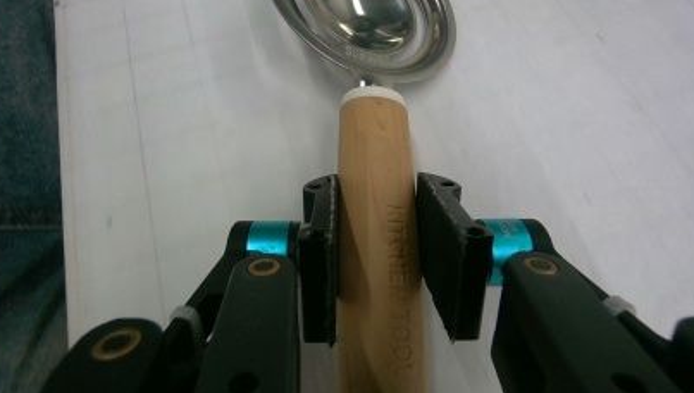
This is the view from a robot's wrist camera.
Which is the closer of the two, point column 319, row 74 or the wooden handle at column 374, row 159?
the wooden handle at column 374, row 159
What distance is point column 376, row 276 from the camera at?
0.081 metres
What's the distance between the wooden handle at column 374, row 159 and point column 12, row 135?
0.247 metres
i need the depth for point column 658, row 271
0.108 metres
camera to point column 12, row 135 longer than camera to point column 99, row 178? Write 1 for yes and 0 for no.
1
